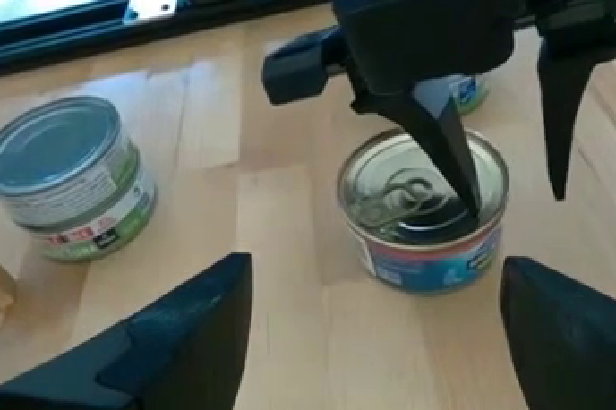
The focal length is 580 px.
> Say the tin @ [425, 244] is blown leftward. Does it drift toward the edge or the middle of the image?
The middle.
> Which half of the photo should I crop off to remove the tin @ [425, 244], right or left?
Right.
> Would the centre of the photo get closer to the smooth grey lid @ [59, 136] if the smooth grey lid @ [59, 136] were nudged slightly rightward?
Yes.
